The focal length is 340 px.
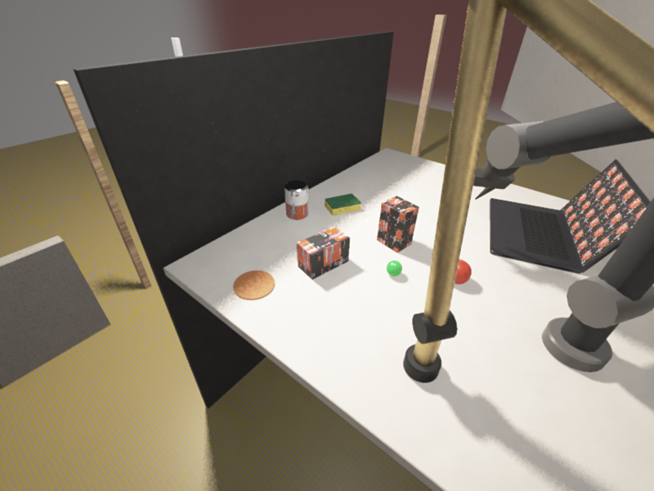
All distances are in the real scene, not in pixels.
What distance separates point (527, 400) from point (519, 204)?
767 millimetres

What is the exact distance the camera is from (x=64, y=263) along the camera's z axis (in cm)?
143.9

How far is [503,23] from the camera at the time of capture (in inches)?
14.72

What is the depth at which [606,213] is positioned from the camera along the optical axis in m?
0.93

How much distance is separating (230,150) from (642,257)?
0.94m

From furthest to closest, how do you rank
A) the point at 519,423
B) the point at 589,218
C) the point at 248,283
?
the point at 589,218, the point at 248,283, the point at 519,423

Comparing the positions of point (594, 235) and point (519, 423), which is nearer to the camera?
point (519, 423)

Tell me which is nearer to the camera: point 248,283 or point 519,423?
point 519,423

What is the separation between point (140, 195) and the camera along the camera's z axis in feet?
2.67

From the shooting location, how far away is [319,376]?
0.66m

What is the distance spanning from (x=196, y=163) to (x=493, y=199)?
1.00 metres

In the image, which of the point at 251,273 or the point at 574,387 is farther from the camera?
the point at 251,273

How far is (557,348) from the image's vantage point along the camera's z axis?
683mm

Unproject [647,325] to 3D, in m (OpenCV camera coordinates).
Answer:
(0.739, 0.184, 0.773)

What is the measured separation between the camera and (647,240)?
52.4 centimetres

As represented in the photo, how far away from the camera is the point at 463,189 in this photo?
0.46m

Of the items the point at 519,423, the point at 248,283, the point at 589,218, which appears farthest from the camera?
the point at 589,218

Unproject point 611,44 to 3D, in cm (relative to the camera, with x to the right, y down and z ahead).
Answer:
(24.1, -17.0, 28.4)

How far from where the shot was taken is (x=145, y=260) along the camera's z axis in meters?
2.13

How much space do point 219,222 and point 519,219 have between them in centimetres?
96.9

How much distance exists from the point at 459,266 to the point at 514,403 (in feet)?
1.06

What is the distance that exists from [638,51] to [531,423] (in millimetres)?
577

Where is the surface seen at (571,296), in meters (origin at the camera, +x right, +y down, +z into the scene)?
(0.470, 0.098, 0.645)
